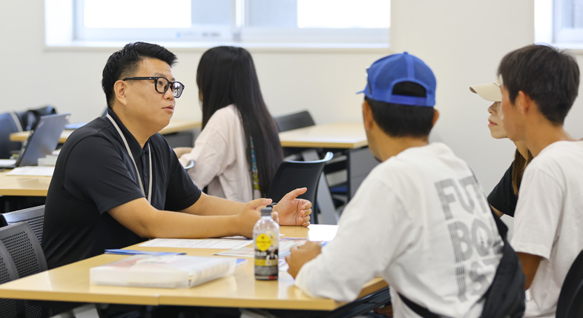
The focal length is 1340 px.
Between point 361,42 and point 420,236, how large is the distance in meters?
8.37

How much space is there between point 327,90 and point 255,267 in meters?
7.64

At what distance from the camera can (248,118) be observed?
653 cm

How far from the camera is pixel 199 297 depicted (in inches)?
113

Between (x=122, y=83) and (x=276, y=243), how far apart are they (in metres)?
1.55

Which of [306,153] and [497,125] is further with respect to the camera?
[306,153]

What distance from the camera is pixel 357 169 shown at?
882 cm

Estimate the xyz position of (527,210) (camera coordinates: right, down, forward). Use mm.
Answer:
(576, 125, 3260)

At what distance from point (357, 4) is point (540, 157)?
778cm

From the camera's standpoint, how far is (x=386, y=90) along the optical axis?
9.68 ft

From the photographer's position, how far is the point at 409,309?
9.37 ft

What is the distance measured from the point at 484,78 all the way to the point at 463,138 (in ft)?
1.66

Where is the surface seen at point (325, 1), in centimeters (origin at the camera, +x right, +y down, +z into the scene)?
(29, -131, 1112)

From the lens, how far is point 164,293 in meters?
2.93

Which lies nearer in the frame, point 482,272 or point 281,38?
point 482,272

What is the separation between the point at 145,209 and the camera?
13.3 ft

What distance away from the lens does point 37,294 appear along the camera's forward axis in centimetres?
300

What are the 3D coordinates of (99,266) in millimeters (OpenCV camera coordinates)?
(-474, 265, 3298)

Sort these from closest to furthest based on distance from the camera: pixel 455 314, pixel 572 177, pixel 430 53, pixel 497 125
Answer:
pixel 455 314, pixel 572 177, pixel 497 125, pixel 430 53

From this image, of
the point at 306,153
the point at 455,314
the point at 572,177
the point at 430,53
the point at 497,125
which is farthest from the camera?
the point at 430,53

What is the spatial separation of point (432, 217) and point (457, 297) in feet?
0.60

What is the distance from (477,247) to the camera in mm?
2863

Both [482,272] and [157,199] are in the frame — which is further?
[157,199]
